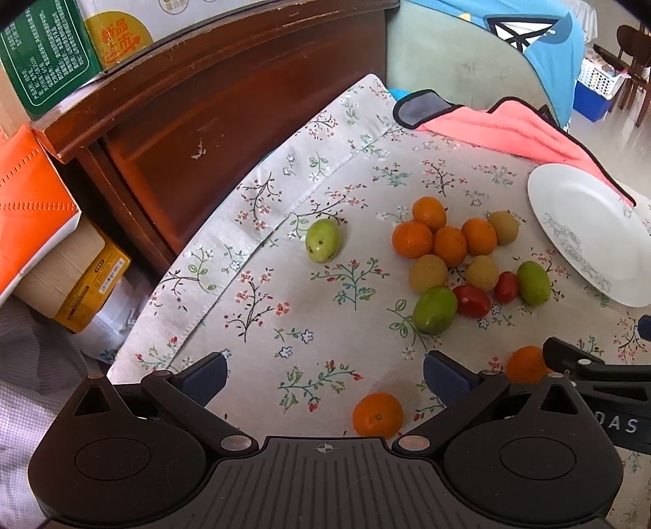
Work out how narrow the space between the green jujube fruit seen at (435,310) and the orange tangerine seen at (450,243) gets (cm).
Around 2.8 cm.
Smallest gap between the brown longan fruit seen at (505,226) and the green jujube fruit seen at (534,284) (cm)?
Around 3.1 cm.
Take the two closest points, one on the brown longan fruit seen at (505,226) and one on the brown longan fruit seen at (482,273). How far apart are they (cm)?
Around 3.5 cm.
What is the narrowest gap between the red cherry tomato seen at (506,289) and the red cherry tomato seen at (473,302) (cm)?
Around 1.2 cm.
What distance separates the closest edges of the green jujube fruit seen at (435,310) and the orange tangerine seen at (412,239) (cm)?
Around 3.3 cm.
